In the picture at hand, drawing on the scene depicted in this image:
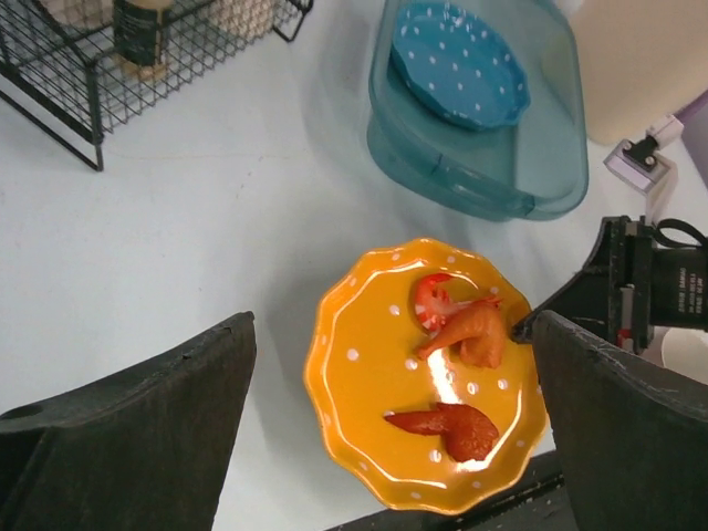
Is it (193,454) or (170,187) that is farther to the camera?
(170,187)

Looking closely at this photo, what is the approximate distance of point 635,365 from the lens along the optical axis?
0.10 metres

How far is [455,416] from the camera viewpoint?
0.34m

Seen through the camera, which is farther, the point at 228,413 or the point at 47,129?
the point at 47,129

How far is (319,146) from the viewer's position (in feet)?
1.54

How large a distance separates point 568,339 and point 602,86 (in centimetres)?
63.7

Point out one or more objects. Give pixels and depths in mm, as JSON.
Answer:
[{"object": "plate", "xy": [368, 399], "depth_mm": 333}]

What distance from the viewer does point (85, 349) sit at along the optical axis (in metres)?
0.33

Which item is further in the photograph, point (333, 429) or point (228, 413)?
point (333, 429)

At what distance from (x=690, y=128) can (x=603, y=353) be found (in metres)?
0.92

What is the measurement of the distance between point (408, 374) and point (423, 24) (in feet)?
1.49

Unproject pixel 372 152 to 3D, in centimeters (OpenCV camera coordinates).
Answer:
(1.9, -11.4, 47.9)

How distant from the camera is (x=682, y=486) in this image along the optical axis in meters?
0.07

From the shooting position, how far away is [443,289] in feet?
1.25

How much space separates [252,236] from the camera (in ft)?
1.33

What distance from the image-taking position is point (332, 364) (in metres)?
0.34

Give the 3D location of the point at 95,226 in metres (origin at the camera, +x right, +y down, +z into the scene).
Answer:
(-0.187, -0.028, 0.363)

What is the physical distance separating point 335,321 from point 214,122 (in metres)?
0.22
